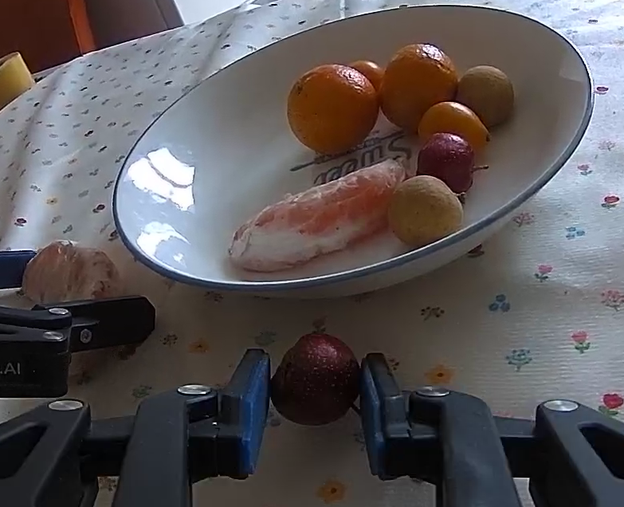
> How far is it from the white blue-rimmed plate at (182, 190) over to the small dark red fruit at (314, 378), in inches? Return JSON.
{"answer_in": 6.4}
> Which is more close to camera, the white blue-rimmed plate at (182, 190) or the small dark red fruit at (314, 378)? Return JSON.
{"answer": "small dark red fruit"}
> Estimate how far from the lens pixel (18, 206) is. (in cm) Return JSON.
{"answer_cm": 33.9}
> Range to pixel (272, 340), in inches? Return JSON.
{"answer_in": 8.3}
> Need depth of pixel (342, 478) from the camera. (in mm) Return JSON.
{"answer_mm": 162}
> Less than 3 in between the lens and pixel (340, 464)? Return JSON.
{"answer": false}
